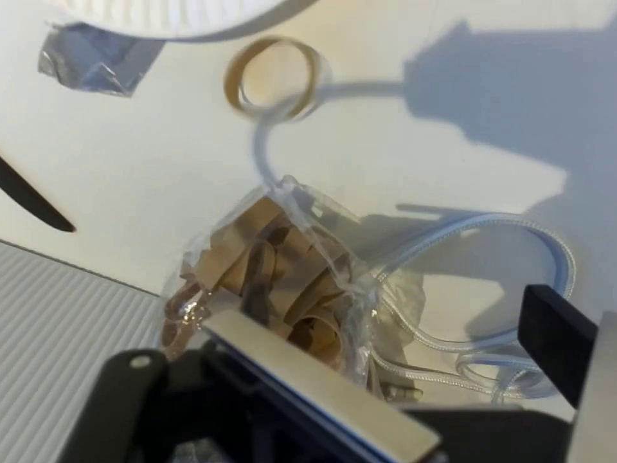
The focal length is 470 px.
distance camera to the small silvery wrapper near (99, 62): 24 centimeters
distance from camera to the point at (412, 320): 32 centimeters
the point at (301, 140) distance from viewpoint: 25 centimeters
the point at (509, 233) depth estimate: 27 centimeters
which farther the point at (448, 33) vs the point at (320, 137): The point at (320, 137)
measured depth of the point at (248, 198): 28 centimeters
